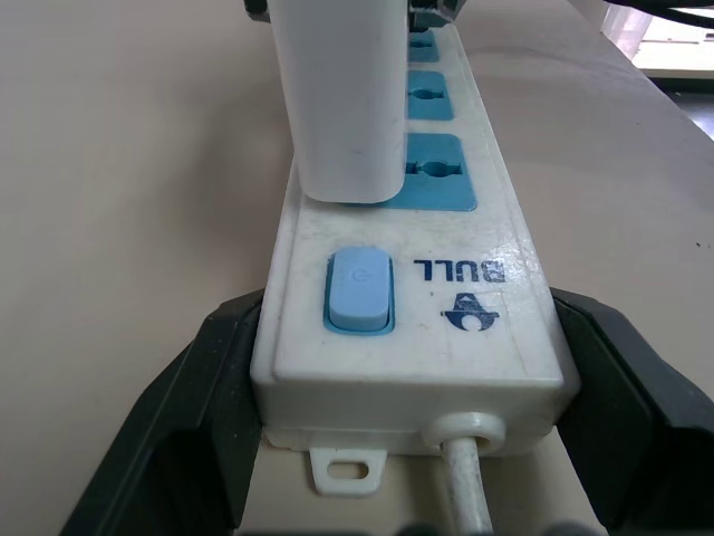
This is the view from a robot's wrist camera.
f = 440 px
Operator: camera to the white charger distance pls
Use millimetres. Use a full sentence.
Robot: Seen from the camera, the white charger lies at a depth of 81mm.
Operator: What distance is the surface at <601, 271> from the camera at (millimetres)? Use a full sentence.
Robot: Along the camera's viewing axis, the surface at <601, 271> is 137mm out.
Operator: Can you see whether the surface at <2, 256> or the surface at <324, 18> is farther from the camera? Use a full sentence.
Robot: Between the surface at <2, 256> and the surface at <324, 18>, the greater distance from the camera belongs to the surface at <2, 256>.
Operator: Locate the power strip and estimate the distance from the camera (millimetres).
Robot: <447, 324>, 82mm
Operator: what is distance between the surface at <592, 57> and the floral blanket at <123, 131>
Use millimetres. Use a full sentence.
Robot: I can't answer that: there isn't a floral blanket in the photo.
